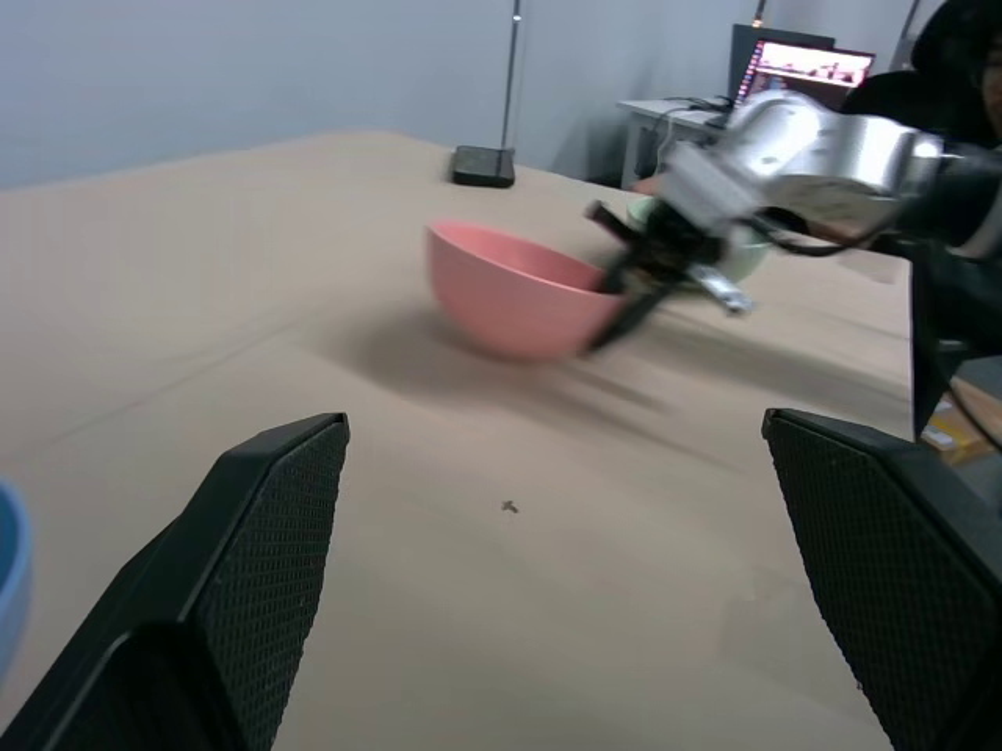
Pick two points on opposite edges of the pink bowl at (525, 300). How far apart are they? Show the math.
Actual span ≈ 11.1 cm
Edges: (428, 268), (602, 326)
Span in the image = √((602 - 428)² + (326 - 268)²) = 183 px
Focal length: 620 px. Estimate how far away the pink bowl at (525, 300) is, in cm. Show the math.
Depth = focal length × actual span / span in the image = 620 × 11.1 / 183 = 37.6 cm
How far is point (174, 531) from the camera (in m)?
0.064
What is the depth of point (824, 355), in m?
0.466
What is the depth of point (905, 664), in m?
0.067
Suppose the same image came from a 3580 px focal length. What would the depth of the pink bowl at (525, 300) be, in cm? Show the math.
Depth = focal length × actual span / span in the image = 3580 × 11.1 / 183 = 217.1 cm
